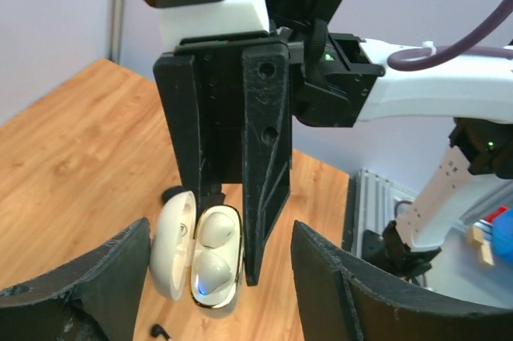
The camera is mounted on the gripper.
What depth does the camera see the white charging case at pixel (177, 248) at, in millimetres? 145 mm
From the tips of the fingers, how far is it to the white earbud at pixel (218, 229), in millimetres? 5 mm
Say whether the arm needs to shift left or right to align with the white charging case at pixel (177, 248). left
